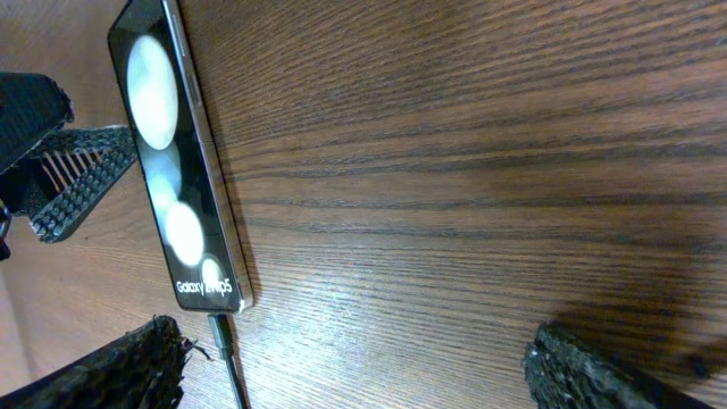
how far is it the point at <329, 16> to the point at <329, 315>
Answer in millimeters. 108 millimeters
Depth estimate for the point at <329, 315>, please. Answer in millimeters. 145 millimeters
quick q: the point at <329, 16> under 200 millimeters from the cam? Yes
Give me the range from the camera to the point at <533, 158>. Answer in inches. 3.6 inches
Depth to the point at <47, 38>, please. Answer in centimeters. 29.3 centimeters
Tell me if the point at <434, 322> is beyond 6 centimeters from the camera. Yes
